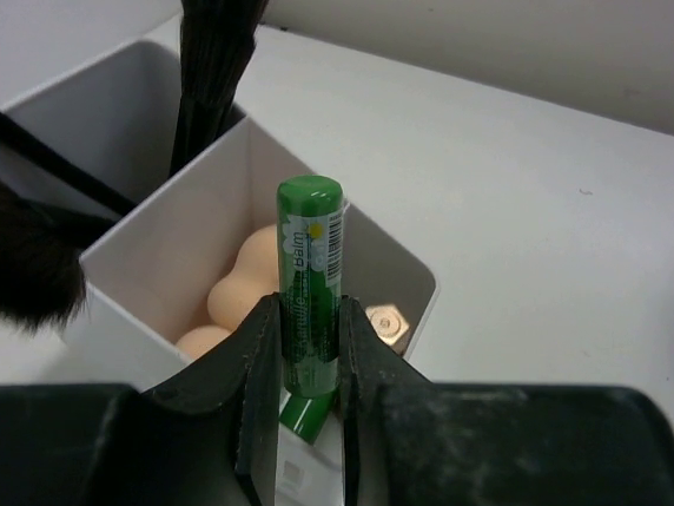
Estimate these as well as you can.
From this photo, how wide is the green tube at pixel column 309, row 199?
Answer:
1.7 centimeters
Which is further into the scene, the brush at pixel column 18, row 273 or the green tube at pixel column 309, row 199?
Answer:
the green tube
